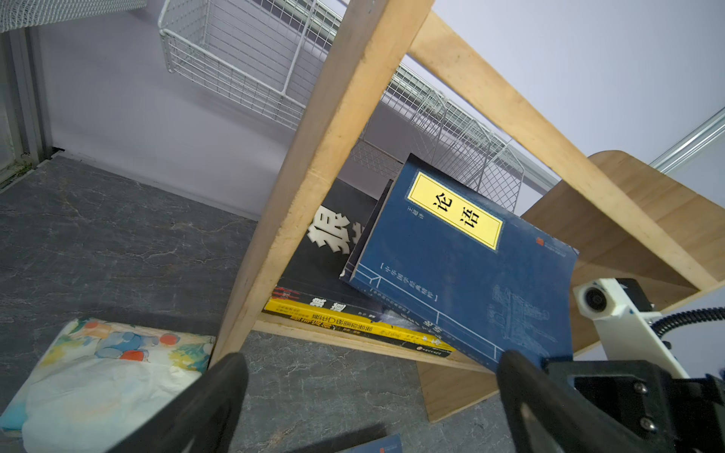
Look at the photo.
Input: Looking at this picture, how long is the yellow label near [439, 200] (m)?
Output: It measures roughly 0.086m.
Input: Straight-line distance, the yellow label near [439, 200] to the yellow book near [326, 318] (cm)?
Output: Close to 13.3cm.
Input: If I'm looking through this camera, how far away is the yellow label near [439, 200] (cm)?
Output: I'd say 21.5cm.
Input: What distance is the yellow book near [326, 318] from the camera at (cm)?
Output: Somewhere near 21.5cm.
